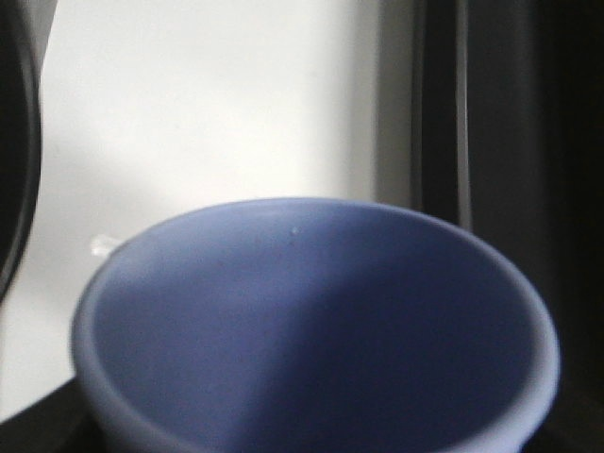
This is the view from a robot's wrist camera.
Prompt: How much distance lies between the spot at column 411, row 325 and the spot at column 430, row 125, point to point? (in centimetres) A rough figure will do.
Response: Around 21 centimetres

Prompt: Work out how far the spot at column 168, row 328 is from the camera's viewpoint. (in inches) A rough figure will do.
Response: Around 4 inches

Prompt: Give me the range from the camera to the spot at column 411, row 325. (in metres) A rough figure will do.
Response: Around 0.11 metres

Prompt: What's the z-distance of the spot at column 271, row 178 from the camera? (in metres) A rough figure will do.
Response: Around 0.36 metres

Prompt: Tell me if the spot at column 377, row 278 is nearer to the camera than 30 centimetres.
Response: Yes

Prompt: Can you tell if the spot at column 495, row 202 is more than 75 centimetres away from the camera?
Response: No

